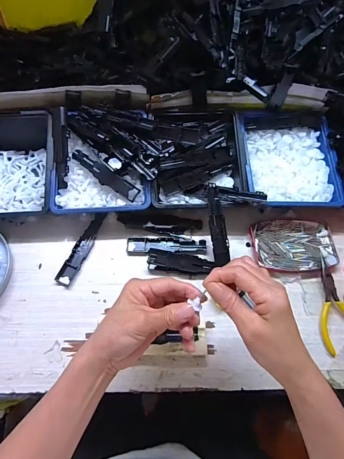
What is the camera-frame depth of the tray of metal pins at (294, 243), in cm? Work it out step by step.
Edges: (251, 246), (335, 246)
True size across the line of sight ≈ 12.8 cm
Size in the image = 335 - 251 = 84 px
Focal length ≈ 290 px
Distance = focal length * true size / size in the image = 290 * 12.8 / 84 = 44.2 cm
